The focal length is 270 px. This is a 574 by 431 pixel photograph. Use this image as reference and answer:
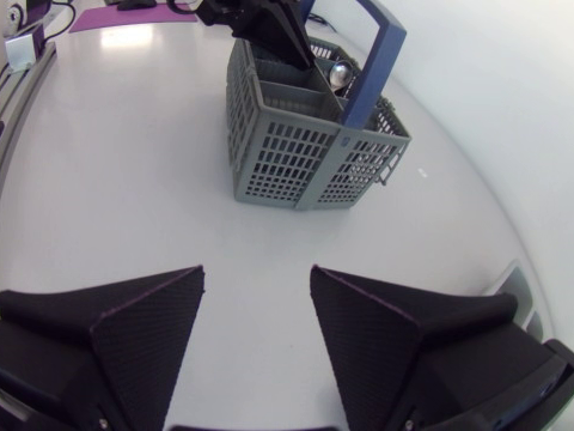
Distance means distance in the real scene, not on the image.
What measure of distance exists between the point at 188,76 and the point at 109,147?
0.202m

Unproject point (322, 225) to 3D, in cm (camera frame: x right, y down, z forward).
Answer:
(3.8, 1.1, 29.5)

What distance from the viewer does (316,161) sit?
23.3 centimetres

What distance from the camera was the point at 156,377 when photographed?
68mm

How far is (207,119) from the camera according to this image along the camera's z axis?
0.334 meters

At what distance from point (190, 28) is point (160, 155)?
0.462 metres

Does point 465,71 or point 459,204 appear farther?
point 465,71

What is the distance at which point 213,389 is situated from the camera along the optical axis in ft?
0.561

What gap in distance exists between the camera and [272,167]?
0.765 ft

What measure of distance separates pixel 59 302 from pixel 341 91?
35.0 centimetres

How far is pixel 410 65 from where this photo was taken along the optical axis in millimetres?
655

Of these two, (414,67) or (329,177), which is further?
(414,67)

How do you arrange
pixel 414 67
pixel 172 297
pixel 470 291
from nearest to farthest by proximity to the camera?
pixel 172 297, pixel 470 291, pixel 414 67

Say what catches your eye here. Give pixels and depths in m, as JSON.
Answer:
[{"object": "basket", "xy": [282, 155], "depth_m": 0.221}, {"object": "spoon", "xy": [344, 73], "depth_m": 0.307}]

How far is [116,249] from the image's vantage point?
0.203 meters

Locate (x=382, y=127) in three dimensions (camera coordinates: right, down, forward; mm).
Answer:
(101, -90, 262)

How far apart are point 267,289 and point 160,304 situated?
0.167m

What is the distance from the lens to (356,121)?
0.197 m
